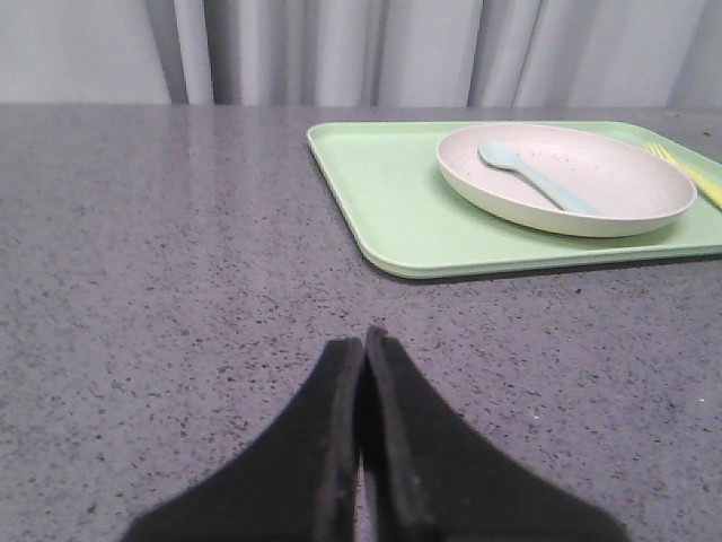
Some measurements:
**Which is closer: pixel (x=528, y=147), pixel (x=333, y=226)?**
pixel (x=333, y=226)

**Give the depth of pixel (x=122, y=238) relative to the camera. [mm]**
356

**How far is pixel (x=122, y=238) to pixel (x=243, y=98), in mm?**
328

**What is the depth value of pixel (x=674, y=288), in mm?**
350

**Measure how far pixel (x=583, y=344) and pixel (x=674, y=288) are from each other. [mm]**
99

